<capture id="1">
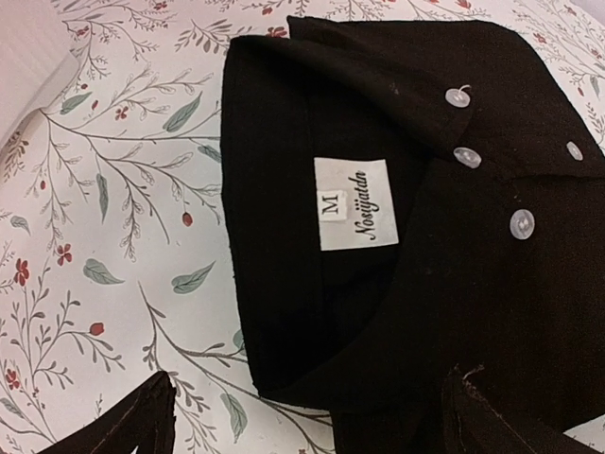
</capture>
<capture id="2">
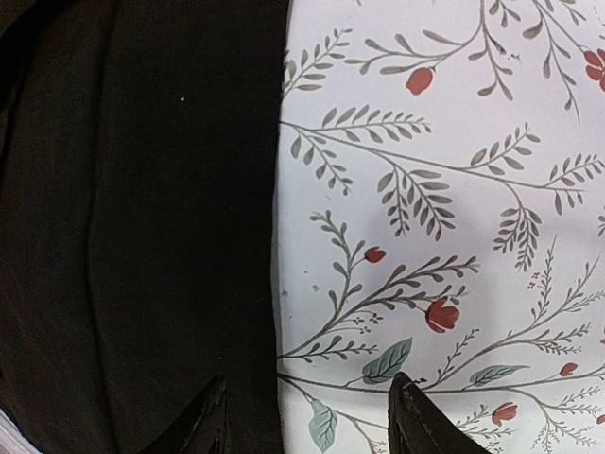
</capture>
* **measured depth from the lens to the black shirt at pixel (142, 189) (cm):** 11.7
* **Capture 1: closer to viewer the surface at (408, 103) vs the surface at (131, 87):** surface at (408, 103)
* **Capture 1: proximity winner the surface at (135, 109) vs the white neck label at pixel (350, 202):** white neck label at pixel (350, 202)
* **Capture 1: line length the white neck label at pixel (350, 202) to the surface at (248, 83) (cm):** 6.1
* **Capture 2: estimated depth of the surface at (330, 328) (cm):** 11.0
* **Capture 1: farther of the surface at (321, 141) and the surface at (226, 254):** surface at (226, 254)
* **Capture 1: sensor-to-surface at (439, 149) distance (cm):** 10.6
